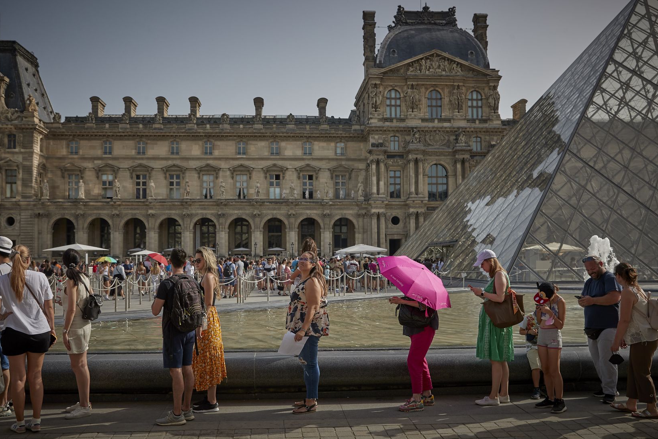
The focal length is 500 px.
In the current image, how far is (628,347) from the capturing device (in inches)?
234

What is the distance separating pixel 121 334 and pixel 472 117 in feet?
125

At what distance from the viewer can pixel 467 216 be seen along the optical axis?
20.9 meters

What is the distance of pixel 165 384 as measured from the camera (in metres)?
4.87

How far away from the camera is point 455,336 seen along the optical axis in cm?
795

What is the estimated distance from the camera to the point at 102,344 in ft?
23.3

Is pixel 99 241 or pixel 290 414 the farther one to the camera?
pixel 99 241

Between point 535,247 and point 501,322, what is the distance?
36.7 ft

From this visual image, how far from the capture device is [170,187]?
41.7m

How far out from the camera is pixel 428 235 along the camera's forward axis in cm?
2363

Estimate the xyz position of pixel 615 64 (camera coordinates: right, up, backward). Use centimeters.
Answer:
(1051, 568, -1864)

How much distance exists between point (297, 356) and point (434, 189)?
3698 centimetres

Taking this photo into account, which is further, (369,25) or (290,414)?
(369,25)

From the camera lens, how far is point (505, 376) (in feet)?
16.1

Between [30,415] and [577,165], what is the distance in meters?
16.0

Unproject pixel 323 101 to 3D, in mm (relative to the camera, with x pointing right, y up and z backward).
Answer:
(-483, 10657, -45749)

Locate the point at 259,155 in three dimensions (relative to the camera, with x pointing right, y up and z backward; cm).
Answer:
(-580, 537, -4211)

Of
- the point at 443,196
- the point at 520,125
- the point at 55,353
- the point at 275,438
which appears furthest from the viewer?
the point at 443,196

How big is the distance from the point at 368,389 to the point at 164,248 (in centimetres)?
3891

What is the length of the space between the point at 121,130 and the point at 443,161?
26.2 m

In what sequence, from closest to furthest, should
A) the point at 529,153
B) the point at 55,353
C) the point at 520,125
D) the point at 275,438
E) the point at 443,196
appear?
1. the point at 275,438
2. the point at 55,353
3. the point at 529,153
4. the point at 520,125
5. the point at 443,196

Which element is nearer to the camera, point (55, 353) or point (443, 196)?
point (55, 353)

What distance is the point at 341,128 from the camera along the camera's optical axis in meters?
42.3
